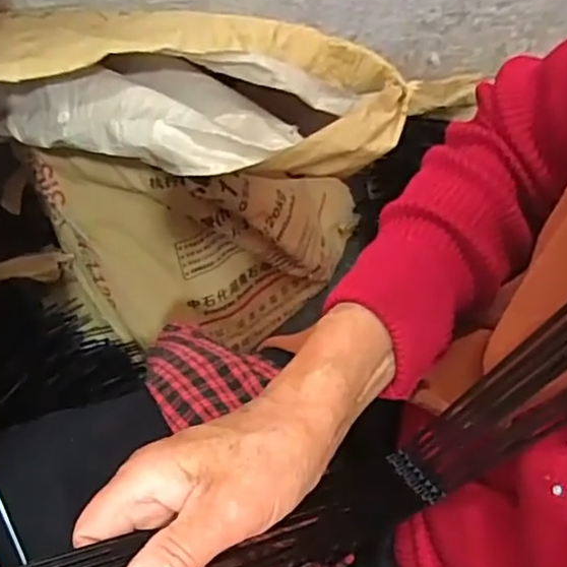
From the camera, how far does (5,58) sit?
0.656m

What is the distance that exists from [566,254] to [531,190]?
0.376ft

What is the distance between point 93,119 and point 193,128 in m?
0.106

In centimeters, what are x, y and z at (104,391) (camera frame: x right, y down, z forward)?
(-29.4, 17.8, 97.2)

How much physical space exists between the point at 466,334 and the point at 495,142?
10.9 centimetres

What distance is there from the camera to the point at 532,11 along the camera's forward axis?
1.105m

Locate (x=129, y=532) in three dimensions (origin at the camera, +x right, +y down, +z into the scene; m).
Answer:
(-0.068, 0.110, 0.252)

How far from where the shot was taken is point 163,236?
96.5cm

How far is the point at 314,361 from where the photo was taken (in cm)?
29.0

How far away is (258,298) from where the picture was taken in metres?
1.117

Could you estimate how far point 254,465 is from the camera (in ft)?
0.818

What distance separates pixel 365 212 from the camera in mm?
1241

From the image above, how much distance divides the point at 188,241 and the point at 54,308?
29.0 centimetres

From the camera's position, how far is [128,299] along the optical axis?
3.209ft

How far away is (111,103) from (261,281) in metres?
0.506

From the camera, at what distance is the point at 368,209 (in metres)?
1.243

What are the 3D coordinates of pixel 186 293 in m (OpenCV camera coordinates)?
(-0.162, 0.022, 1.020)
